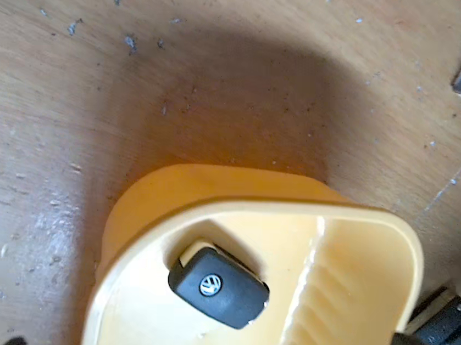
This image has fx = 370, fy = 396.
Looking at the car key near [211, 280], how wide is it, in inches? Reply in plain English.
Answer: I'd estimate 1.4in.
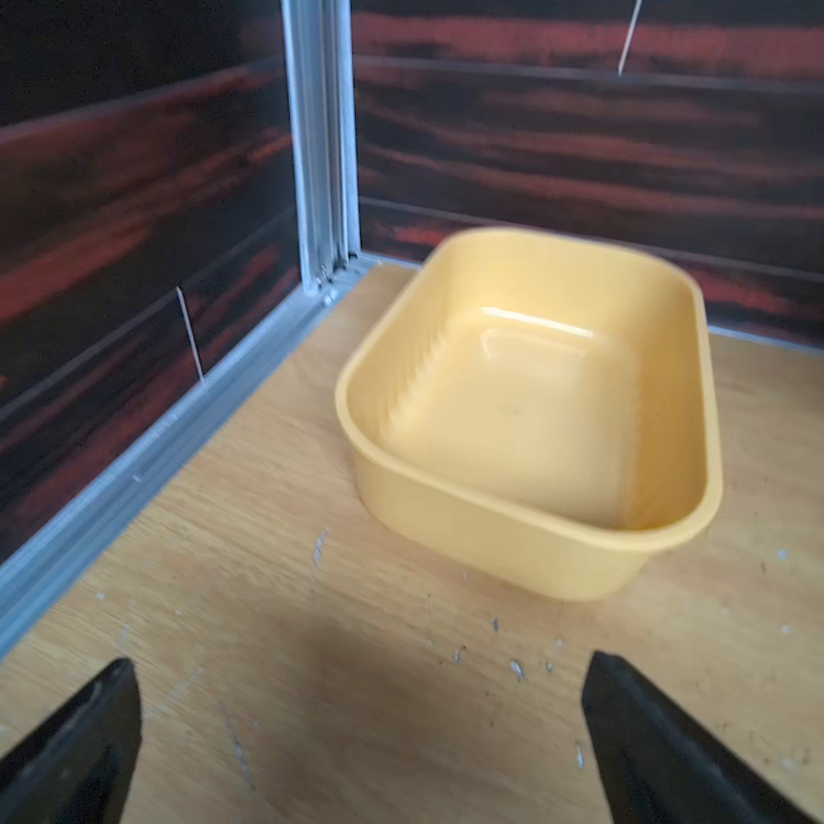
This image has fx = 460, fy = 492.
Looking at the shallow yellow plastic tray, how wide is it, in inches? Reply in plain English.
Answer: I'd estimate 6.6in.
